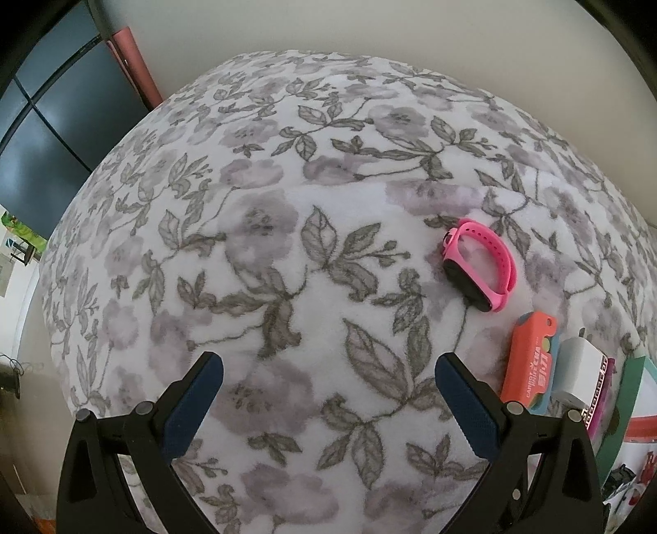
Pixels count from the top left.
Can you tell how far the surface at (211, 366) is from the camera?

97mm

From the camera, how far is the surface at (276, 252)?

179mm

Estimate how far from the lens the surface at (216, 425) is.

140mm

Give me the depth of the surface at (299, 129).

234mm

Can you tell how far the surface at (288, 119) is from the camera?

245mm

